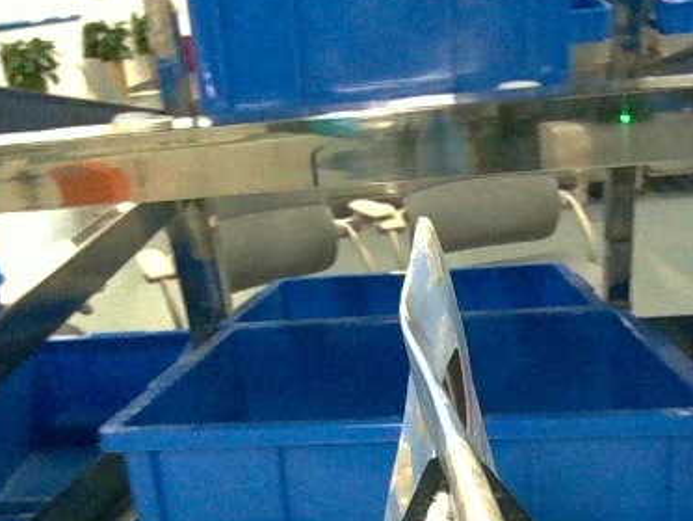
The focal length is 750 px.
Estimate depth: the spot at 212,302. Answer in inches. approx. 47.4 inches
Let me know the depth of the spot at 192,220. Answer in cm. approx. 115.9 centimeters
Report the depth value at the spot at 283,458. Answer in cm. approx. 55.3 centimeters
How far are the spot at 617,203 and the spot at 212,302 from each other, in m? approx. 0.633 meters
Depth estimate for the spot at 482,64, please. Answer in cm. approx. 65.7 centimeters
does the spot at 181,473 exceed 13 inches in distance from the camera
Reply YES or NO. YES
